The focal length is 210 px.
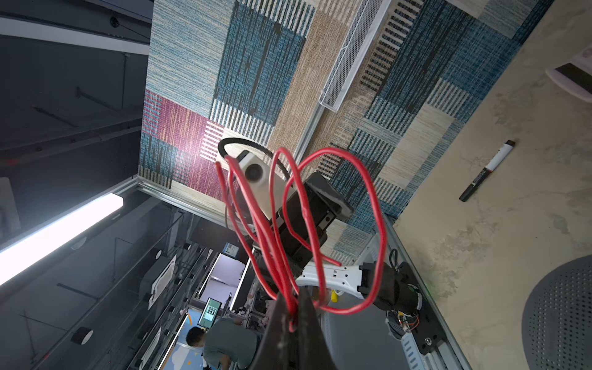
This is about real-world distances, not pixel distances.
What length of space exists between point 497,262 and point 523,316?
0.441 ft

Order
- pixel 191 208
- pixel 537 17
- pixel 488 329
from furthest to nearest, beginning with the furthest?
pixel 191 208 > pixel 537 17 > pixel 488 329

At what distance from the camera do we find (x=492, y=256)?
0.393 m

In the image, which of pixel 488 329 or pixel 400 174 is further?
pixel 400 174

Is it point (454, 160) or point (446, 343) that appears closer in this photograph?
point (446, 343)

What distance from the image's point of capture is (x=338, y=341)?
75.1 cm

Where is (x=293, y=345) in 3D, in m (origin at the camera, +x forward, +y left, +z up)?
(0.074, 0.000, -0.054)

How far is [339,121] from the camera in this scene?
0.679 meters

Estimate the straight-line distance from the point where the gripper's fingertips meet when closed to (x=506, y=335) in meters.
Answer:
0.453

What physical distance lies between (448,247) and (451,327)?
15.7 cm

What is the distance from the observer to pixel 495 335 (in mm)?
344

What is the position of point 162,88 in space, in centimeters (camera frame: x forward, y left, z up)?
(67.9, 42.4, 28.9)

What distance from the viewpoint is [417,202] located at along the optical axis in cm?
64.4

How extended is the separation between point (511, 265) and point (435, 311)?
0.583ft

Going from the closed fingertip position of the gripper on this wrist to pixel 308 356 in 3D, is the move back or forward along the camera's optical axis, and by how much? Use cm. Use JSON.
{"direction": "back", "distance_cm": 3.5}

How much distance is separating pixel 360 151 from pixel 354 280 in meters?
0.391

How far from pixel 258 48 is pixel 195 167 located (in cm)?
44.9

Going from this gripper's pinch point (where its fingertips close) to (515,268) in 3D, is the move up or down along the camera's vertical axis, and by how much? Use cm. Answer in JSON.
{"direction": "down", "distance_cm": 8.6}

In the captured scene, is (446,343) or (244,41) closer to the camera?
(446,343)

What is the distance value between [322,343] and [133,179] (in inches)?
39.05

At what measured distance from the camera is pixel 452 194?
20.92 inches

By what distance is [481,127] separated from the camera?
1.716 ft

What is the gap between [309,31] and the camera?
59.1 centimetres

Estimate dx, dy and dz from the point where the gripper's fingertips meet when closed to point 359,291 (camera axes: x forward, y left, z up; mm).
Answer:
(391, -157, -188)

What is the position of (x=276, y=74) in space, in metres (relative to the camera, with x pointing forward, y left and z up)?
(0.639, 0.051, 0.311)

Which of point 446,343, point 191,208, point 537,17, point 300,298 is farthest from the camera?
point 191,208

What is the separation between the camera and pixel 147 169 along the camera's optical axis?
80.2 centimetres
